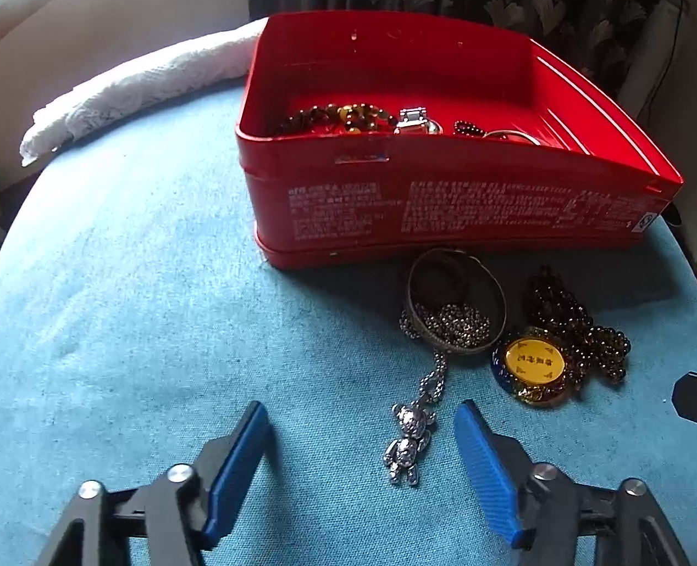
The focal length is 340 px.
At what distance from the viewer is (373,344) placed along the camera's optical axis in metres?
0.133

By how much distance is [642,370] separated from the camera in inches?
4.92

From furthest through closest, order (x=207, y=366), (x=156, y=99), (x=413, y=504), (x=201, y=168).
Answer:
(x=156, y=99) → (x=201, y=168) → (x=207, y=366) → (x=413, y=504)

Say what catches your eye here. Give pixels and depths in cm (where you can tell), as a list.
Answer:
- yellow medallion (535, 364): 12.2 cm
- blue cloth (142, 284): 14.6 cm
- watch (414, 121): 19.4 cm
- white towel (142, 85): 23.3 cm
- bear pendant (409, 441): 10.9 cm
- silver bangle (455, 300)

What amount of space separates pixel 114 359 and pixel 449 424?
148mm

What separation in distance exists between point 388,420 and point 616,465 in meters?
0.112

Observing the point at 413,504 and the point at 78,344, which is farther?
the point at 78,344

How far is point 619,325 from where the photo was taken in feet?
0.459

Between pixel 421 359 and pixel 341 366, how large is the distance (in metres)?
0.032

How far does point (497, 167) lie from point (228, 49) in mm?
276

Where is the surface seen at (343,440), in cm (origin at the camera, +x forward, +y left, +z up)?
(11.2, 0.2, -5.6)

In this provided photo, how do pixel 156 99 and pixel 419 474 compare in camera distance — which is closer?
pixel 419 474

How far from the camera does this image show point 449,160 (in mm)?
109

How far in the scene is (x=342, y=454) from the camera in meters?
0.109

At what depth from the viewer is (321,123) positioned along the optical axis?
216mm

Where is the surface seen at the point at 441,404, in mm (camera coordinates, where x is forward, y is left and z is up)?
(120, -36, -46)

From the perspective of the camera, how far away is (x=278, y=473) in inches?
4.11

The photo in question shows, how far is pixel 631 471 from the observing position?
0.096 meters
